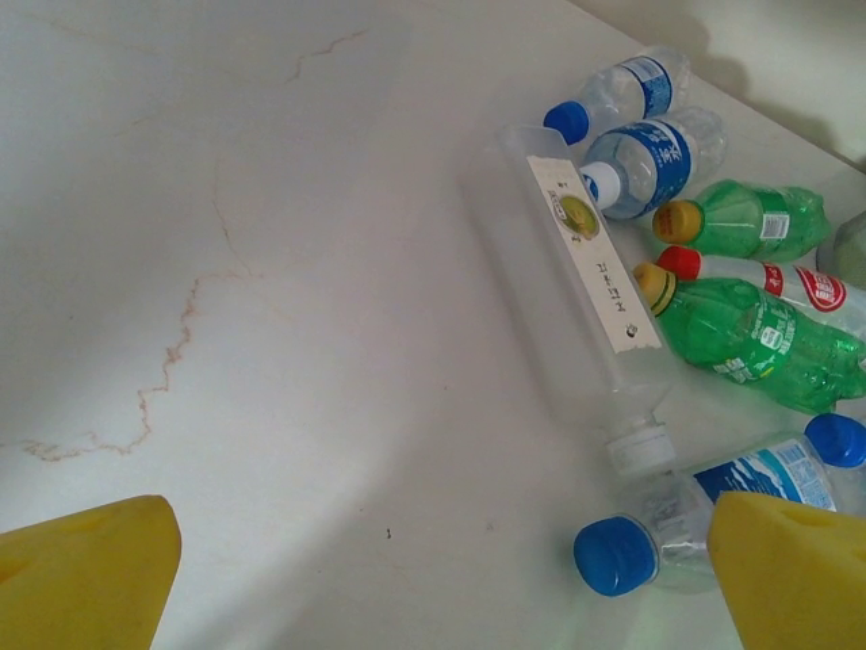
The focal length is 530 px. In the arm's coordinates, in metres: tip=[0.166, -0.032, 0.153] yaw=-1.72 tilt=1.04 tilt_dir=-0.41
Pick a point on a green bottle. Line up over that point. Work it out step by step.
Green bottle: at (735, 220)
Where the gripper would land: (295, 585)
Offset right in the picture ~ 0.266 m
Offset up in the picture ~ 0.234 m
Picture right, in the arm's axes = (cos(yaw), sin(yaw)) = (cos(-1.72), sin(-1.72)) = (-0.149, -0.989)
Picture up, in the arm's axes = (-sin(yaw), cos(yaw)) = (0.989, -0.149)
Move = offset right * picture right + offset up * picture up = 0.266 * (-0.149, -0.989) + 0.234 * (0.989, -0.149) = (0.192, -0.298) m
Target = tip + move = (0.166, -0.032) + (0.192, -0.298) = (0.358, -0.330) m
Length of the move = sqrt(0.192**2 + (-0.298)**2) = 0.354 m
Already lined up (within 0.02 m)? 0.354 >= 0.02, so no
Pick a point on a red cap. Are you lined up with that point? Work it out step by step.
Red cap: at (681, 260)
Where the gripper would land: (295, 585)
Offset right in the picture ~ 0.229 m
Offset up in the picture ~ 0.204 m
Picture right, in the arm's axes = (cos(yaw), sin(yaw)) = (cos(-1.72), sin(-1.72)) = (-0.149, -0.989)
Picture up, in the arm's axes = (-sin(yaw), cos(yaw)) = (0.989, -0.149)
Move = offset right * picture right + offset up * picture up = 0.229 * (-0.149, -0.989) + 0.204 * (0.989, -0.149) = (0.168, -0.257) m
Target = tip + move = (0.166, -0.032) + (0.168, -0.257) = (0.334, -0.289) m
Length of the move = sqrt(0.168**2 + (-0.257)**2) = 0.307 m
Lined up (within 0.02 m)? 0.307 >= 0.02, so no
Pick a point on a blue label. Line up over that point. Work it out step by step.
Blue label: at (663, 141)
Where the gripper would land: (295, 585)
Offset right in the picture ~ 0.196 m
Offset up in the picture ~ 0.267 m
Picture right, in the arm's axes = (cos(yaw), sin(yaw)) = (cos(-1.72), sin(-1.72)) = (-0.149, -0.989)
Picture up, in the arm's axes = (-sin(yaw), cos(yaw)) = (0.989, -0.149)
Move = offset right * picture right + offset up * picture up = 0.196 * (-0.149, -0.989) + 0.267 * (0.989, -0.149) = (0.235, -0.234) m
Target = tip + move = (0.166, -0.032) + (0.235, -0.234) = (0.401, -0.266) m
Length of the move = sqrt(0.235**2 + (-0.234)**2) = 0.332 m
Already lined up (within 0.02 m)? 0.332 >= 0.02, so no
